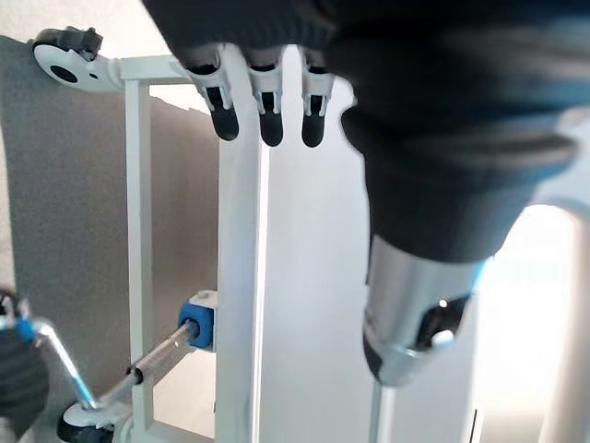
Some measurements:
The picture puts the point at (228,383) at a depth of 32 cm.
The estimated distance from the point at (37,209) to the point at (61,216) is 4 cm.
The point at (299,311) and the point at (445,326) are 19 cm apart.
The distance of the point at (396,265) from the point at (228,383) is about 31 cm.
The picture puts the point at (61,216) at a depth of 50 cm.
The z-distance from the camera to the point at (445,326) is 8 cm.
